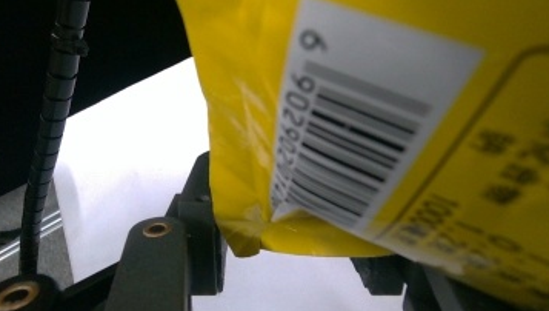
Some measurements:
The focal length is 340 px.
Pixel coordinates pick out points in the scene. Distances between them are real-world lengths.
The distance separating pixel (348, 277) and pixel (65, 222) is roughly 22 centimetres.
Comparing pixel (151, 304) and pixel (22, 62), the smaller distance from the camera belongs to pixel (151, 304).
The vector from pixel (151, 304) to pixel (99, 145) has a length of 31 centimetres.
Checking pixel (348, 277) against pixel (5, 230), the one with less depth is pixel (348, 277).
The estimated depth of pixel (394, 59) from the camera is 4 centimetres.
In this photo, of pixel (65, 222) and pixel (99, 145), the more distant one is pixel (99, 145).
